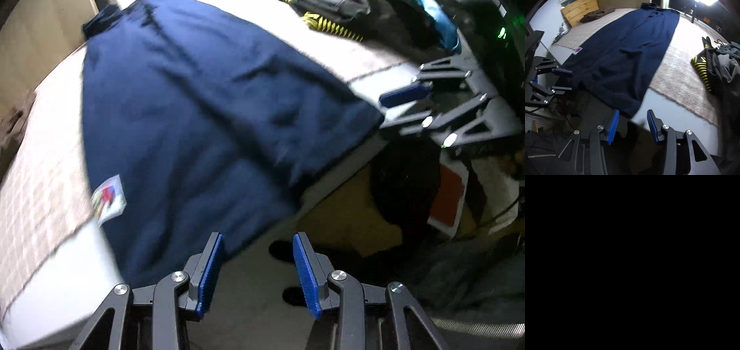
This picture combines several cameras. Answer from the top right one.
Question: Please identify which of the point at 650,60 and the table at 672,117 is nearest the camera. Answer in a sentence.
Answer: Measured from the camera, the closer of the point at 650,60 and the table at 672,117 is the table at 672,117.

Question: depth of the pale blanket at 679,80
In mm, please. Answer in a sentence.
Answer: In this image, the depth of the pale blanket at 679,80 is roughly 132 millimetres.

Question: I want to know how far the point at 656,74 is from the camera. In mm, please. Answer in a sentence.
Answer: The distance from the camera to the point at 656,74 comes out to 142 millimetres.

